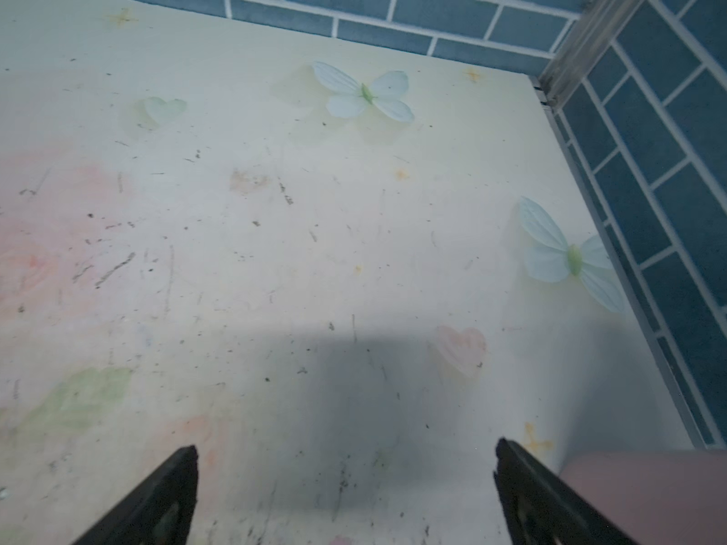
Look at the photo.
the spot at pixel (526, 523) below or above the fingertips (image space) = below
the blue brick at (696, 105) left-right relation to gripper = right
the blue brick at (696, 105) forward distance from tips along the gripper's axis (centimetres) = 27
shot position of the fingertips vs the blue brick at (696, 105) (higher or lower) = lower
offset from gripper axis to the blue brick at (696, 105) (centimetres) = right by 34; up by 10
